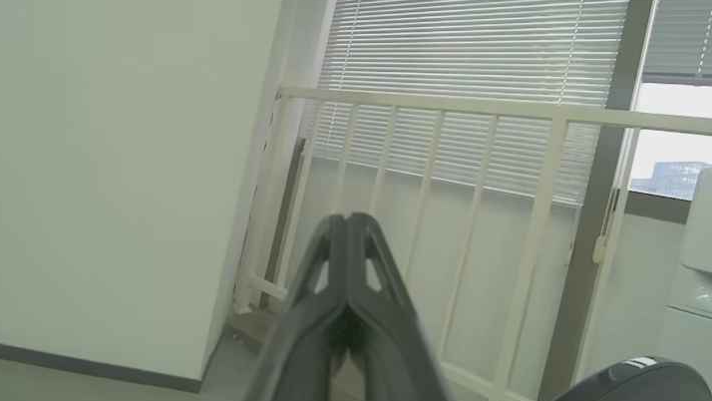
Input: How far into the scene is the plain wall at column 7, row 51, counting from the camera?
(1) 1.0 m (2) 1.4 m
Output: 2
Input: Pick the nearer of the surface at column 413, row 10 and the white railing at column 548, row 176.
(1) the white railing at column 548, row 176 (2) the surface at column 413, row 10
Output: 1
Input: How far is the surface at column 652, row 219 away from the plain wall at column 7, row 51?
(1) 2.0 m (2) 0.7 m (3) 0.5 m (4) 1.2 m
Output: 1
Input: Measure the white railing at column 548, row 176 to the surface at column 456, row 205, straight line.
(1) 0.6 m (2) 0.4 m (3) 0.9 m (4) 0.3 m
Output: 4
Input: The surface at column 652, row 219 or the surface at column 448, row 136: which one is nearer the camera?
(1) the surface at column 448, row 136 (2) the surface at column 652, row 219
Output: 2
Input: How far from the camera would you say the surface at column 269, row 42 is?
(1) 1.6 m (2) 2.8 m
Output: 1
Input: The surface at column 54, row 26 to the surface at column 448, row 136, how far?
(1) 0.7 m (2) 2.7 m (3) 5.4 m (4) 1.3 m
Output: 4
